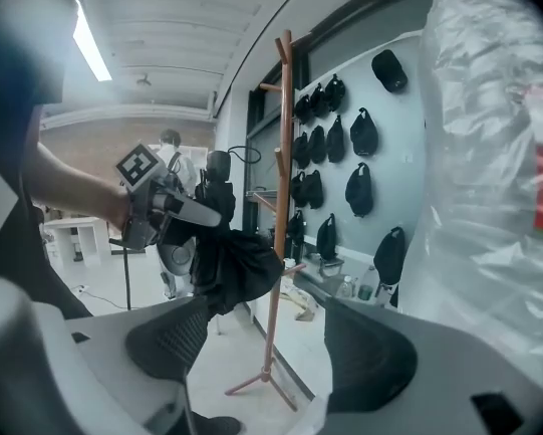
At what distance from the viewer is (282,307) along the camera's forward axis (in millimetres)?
921

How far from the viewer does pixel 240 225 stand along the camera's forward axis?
81.61 inches

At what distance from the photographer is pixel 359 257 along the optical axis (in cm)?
76.5

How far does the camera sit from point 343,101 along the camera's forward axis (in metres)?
0.79

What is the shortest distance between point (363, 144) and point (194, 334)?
91.4 cm

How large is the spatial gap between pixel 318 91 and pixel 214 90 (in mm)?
2176

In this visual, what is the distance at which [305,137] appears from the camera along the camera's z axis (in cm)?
108.3

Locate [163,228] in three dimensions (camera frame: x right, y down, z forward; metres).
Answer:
(-0.190, 0.018, 0.232)

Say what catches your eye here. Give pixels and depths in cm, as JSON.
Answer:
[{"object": "umbrella", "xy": [228, 258], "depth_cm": 23.9}]

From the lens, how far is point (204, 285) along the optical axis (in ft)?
0.71

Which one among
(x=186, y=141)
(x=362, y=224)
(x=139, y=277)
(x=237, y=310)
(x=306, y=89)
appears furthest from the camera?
(x=186, y=141)

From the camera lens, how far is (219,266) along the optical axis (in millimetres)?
224

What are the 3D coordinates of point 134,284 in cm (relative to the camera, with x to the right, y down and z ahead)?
(-164.5, 80.3, 135.0)

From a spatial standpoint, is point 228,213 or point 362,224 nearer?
point 228,213

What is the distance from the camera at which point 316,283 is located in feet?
3.72

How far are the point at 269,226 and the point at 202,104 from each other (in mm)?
2533

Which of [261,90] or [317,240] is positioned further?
[261,90]

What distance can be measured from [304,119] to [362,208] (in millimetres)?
807
